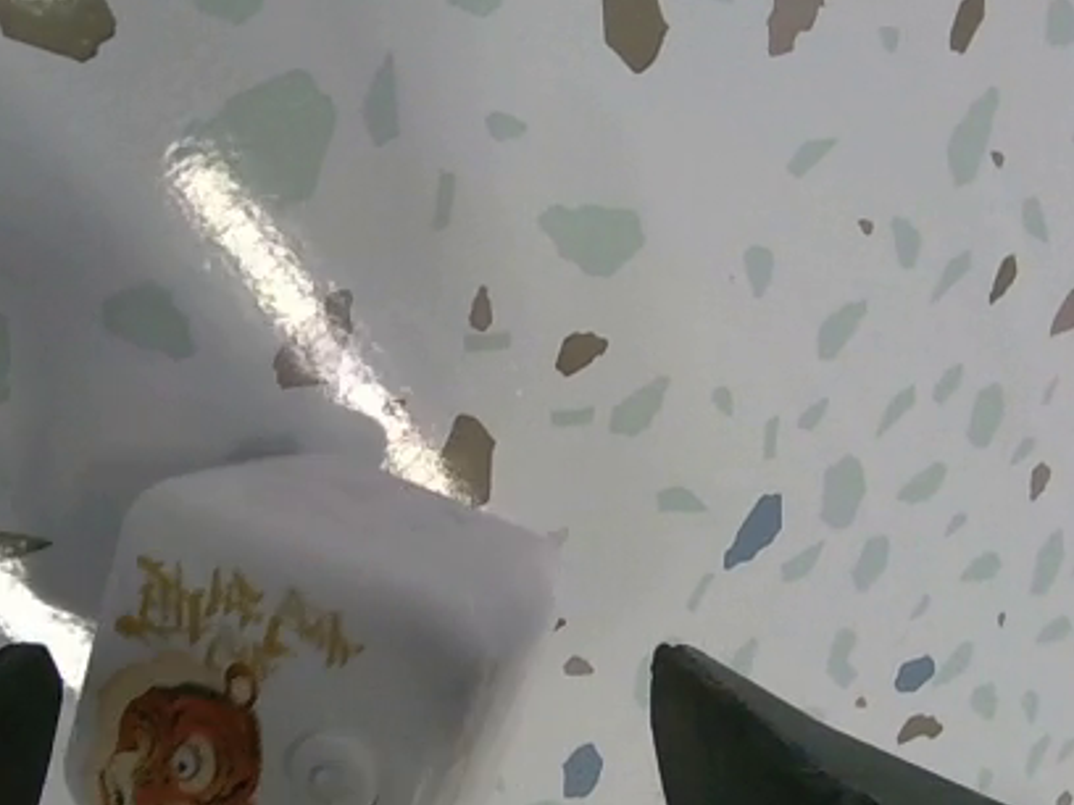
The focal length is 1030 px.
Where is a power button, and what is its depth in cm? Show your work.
Location: (332, 772)
Endpoints: (293, 778), (375, 778)
Size in pixels = 375 - 293 = 82 px
Real size ≈ 1.1 cm
Distance from the camera = focal length · real size / size in pixels = 1030 · 1.1 / 82 = 13.8 cm
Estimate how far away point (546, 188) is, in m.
0.200
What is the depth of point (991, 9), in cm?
22.9
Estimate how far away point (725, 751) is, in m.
0.116
